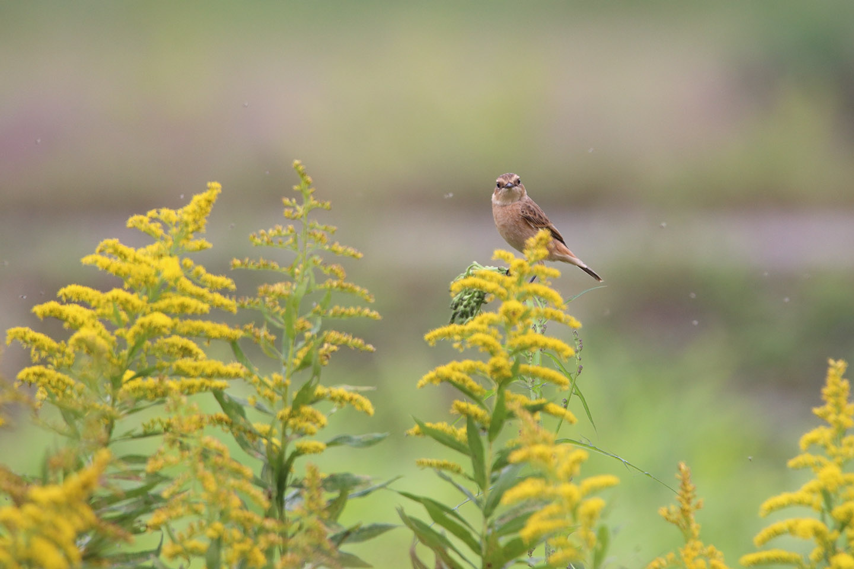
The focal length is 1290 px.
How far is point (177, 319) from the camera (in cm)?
122.2
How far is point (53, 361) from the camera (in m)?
1.23
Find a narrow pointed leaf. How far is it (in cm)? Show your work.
Pixel: (477, 453)
Edges: (469, 416), (483, 489)
Size in pixels = sqrt((483 - 469)^2 + (489 - 416)^2) = 74 px
Actual size: about 6.8 cm
Distance = focal length * actual size / size in pixels = 1290 * 6.8 / 74 = 118.5 cm
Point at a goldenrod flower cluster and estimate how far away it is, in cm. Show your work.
Pixel: (300, 325)
Edges: (298, 453), (300, 164)
Size in pixels = sqrt((300 - 298)^2 + (453 - 164)^2) = 289 px
Actual size: about 27.6 cm
Distance = focal length * actual size / size in pixels = 1290 * 27.6 / 289 = 123.2 cm
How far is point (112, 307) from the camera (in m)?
1.22
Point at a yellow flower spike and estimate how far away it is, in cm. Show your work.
Pixel: (539, 344)
Edges: (510, 339), (574, 349)
Size in pixels = sqrt((574 - 510)^2 + (349 - 339)^2) = 65 px
Actual size: about 6.0 cm
Distance = focal length * actual size / size in pixels = 1290 * 6.0 / 65 = 119.1 cm
